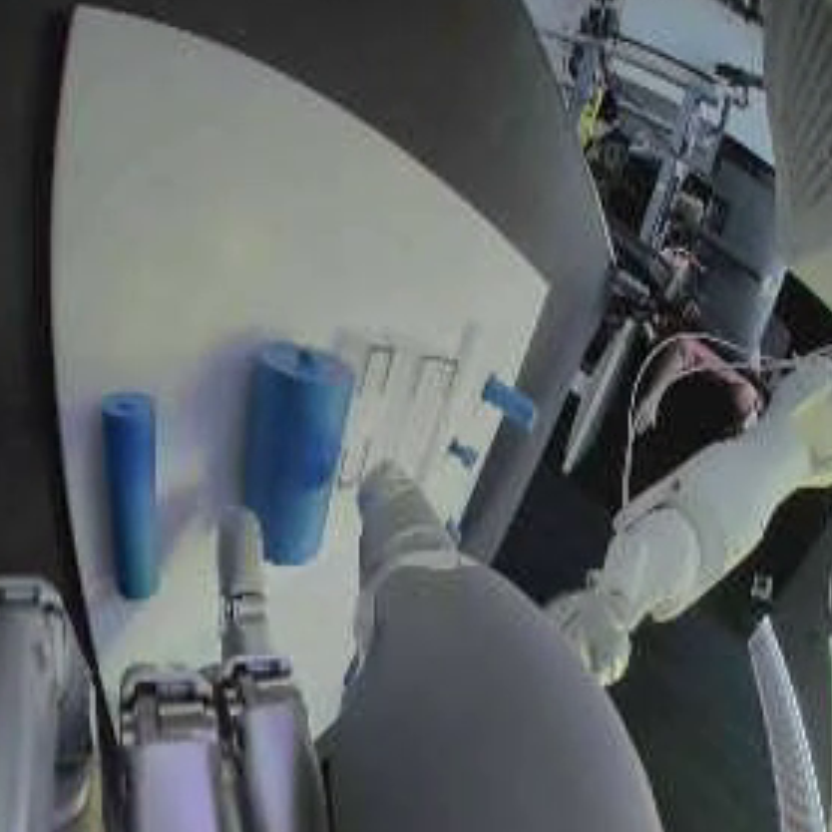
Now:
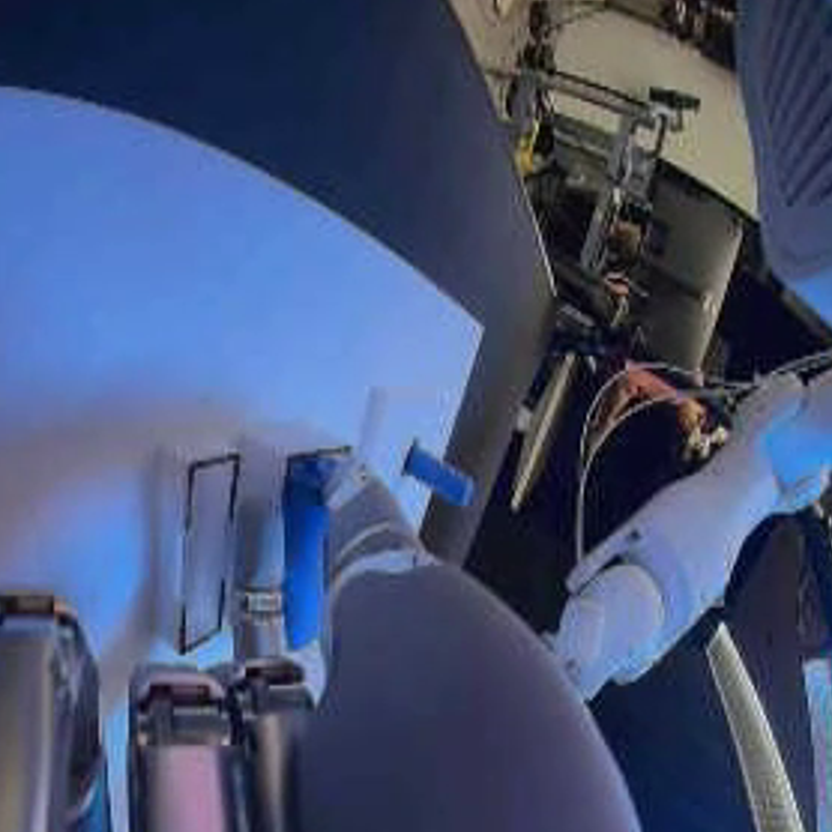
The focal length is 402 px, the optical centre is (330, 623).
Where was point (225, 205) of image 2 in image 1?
[393, 174]
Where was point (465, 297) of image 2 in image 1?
[531, 252]
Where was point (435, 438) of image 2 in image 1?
[507, 373]
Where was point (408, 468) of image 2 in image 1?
[485, 395]
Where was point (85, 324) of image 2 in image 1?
[314, 234]
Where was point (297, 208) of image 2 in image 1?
[431, 180]
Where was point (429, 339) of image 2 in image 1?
[499, 285]
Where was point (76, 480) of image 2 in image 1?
[292, 336]
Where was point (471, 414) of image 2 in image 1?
[536, 361]
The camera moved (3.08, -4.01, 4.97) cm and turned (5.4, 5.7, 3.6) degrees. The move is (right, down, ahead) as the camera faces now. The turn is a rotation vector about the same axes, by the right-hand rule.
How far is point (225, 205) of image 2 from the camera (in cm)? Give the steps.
Same point in image 1: (393, 174)
Lens distortion: too large to triangulate
Estimated depth ≈ 8.1 cm
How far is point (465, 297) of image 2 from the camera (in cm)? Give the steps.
Same point in image 1: (531, 252)
Lens distortion: too large to triangulate
Estimated depth ≈ 22.6 cm
